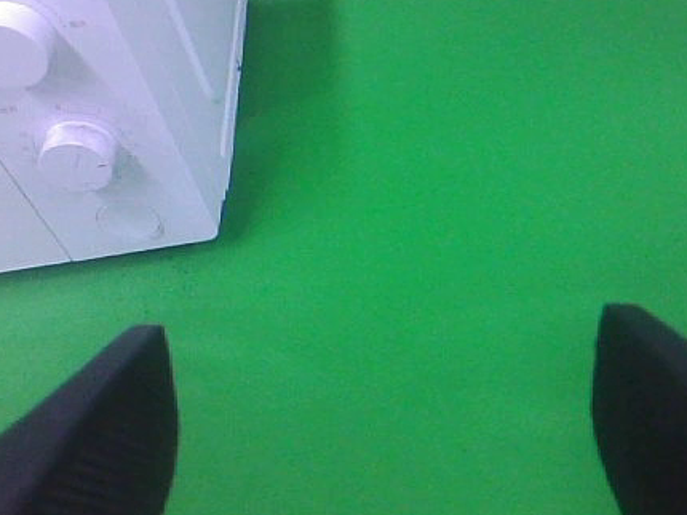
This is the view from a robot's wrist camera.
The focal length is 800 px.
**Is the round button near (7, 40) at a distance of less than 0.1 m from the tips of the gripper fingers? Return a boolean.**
false

